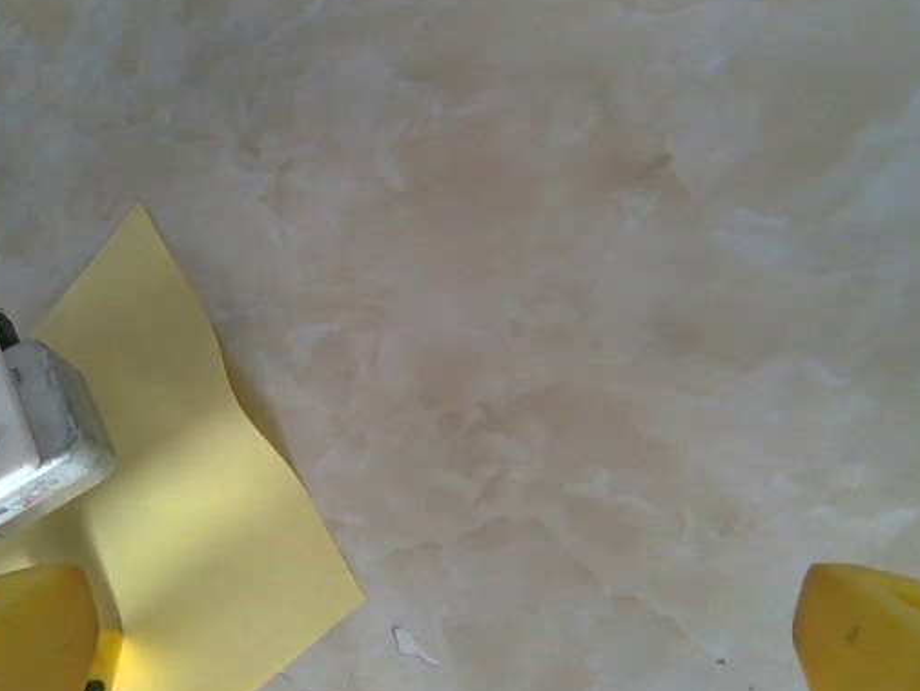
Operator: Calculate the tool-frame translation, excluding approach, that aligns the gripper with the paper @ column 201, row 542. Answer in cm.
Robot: Left: 8.7 cm; down: 10.8 cm
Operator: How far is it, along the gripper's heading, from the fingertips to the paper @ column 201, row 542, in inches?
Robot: 5.1 in
